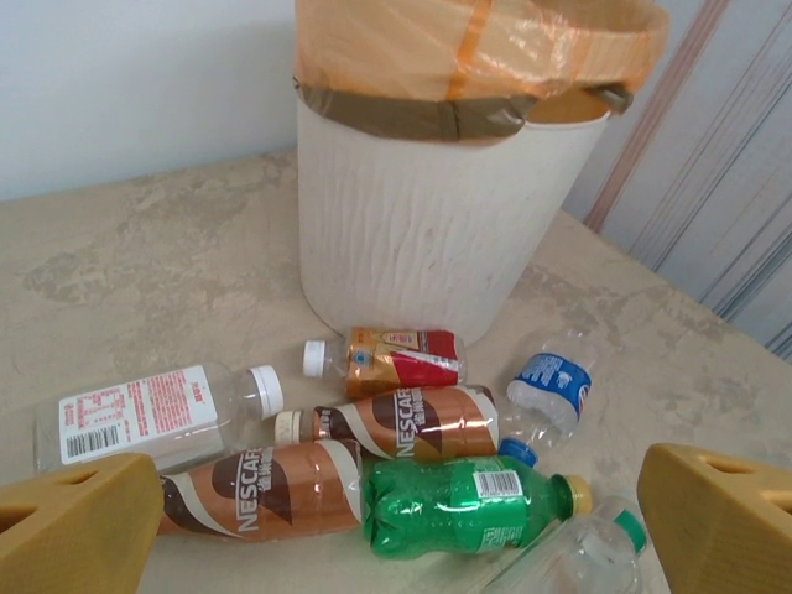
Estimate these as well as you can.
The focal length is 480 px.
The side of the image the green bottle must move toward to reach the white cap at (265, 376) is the left.
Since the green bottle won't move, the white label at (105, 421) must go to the right in the image to meet it.
